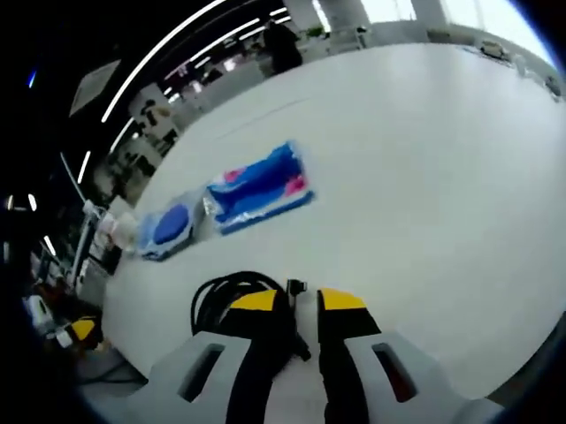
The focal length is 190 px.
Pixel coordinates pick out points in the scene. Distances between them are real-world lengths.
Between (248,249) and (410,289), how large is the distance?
156mm

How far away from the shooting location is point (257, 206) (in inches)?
8.43

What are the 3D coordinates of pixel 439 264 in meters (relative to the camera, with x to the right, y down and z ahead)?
(0.111, 0.043, 0.103)

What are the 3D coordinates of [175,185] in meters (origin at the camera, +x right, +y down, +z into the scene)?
(-0.305, -0.059, 0.421)

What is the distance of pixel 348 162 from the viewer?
0.207 m

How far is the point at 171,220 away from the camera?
0.286 m

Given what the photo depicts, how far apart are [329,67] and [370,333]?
77.1 centimetres

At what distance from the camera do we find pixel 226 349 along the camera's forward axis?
4.9 centimetres

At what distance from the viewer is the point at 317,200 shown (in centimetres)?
19.3

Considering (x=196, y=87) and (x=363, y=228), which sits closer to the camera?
(x=363, y=228)

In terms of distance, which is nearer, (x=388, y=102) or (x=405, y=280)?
(x=405, y=280)

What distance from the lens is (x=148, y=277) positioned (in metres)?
0.242

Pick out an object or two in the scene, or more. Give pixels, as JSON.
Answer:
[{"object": "coiled black cable", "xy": [233, 299]}]

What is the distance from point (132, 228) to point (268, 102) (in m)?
0.495

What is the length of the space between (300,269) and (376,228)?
0.241 feet

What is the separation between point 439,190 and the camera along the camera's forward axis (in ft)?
0.447

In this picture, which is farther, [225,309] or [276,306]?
[225,309]

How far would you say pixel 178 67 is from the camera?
2353mm
